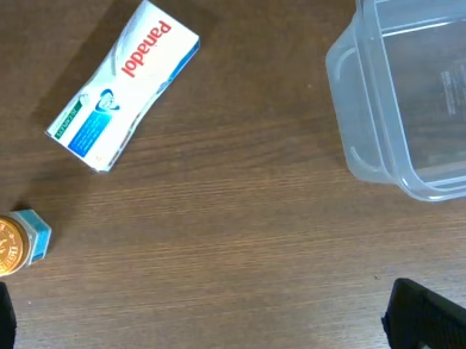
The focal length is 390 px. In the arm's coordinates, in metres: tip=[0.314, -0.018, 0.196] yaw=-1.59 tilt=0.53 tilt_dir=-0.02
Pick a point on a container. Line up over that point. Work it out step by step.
Container: at (455, 56)
Where the gripper would land: (201, 229)
Error right in the image ≈ 0.204 m
Error up in the image ≈ 0.141 m
Image right, in the arm's axes = (cos(yaw), sin(yaw)) = (cos(-1.59), sin(-1.59)) = (-0.019, -1.000)
Image up, in the arm's axes = (-sin(yaw), cos(yaw)) = (1.000, -0.019)
Move = error right × image right + error up × image up = 0.204 × (-0.019, -1.000) + 0.141 × (1.000, -0.019) = (0.137, -0.207) m
New position = tip + move = (0.314, -0.018) + (0.137, -0.207) = (0.451, -0.225) m
Length of the move = √(0.137² + (-0.207)²) = 0.248 m
Lined up before the move (within 0.02 m)? 0.248 ≥ 0.02, so no
